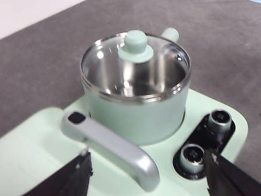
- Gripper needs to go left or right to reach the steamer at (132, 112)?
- left
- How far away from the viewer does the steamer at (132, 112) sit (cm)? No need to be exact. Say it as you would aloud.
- thirty-four centimetres
